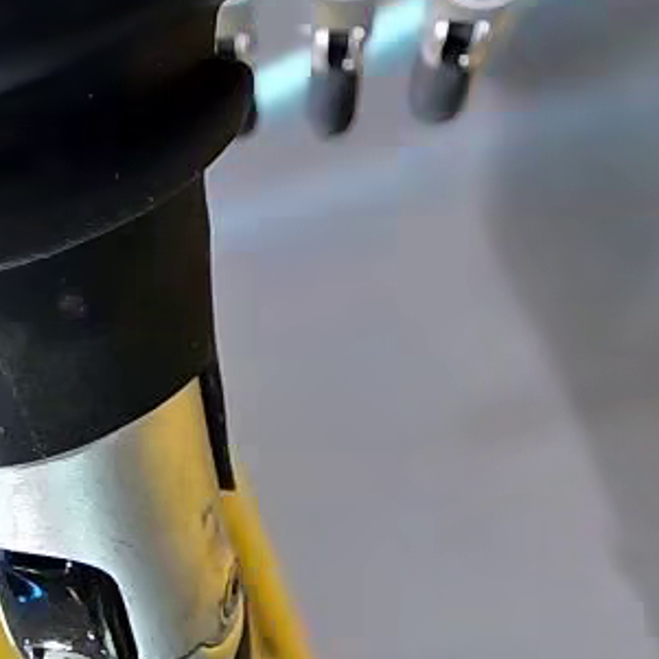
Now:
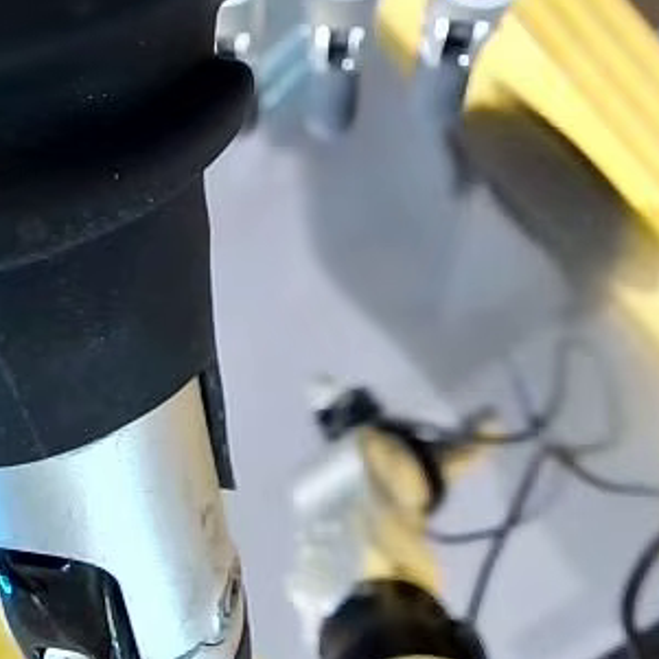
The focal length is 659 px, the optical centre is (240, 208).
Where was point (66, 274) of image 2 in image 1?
on the gripper
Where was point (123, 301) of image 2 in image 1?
on the gripper
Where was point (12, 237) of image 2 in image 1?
on the gripper
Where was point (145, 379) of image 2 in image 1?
on the gripper
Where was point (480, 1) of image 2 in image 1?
on the gripper
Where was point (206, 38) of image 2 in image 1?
on the gripper
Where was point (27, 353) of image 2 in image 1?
on the gripper
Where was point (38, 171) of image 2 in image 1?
on the gripper
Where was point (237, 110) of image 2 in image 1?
on the gripper
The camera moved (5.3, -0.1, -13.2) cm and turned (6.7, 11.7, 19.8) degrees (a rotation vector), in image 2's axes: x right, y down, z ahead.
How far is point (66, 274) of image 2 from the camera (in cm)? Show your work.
Same point in image 1: it moves with the camera, so can't triangulate
Estimated depth: about 7.4 cm
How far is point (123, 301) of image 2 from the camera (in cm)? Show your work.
Same point in image 1: it moves with the camera, so can't triangulate
Estimated depth: about 8.0 cm
